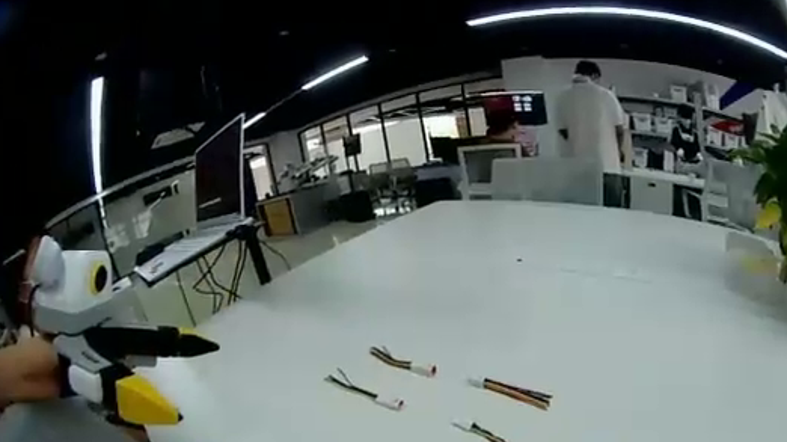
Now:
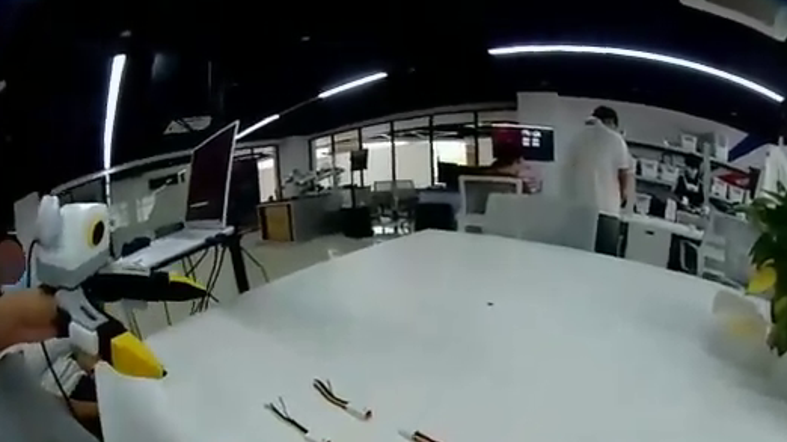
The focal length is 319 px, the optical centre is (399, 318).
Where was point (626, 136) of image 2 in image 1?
[616, 92]
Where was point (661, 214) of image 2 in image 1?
[659, 167]
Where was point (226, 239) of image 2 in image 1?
[246, 230]
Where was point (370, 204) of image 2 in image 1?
[368, 187]
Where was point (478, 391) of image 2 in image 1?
[530, 336]
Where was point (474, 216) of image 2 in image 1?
[478, 185]
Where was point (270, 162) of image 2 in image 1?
[262, 160]
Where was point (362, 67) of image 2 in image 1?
[343, 54]
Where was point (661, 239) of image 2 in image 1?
[663, 190]
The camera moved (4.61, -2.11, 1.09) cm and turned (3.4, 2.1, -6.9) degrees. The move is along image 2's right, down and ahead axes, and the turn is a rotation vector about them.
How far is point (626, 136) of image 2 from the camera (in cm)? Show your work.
Match in image 1: (616, 92)
Lens distortion: too large to triangulate
Depth by eye ≈ 362.7 cm
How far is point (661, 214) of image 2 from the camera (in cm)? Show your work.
Match in image 1: (659, 167)
Lens distortion: too large to triangulate
Depth by eye ≈ 368.1 cm
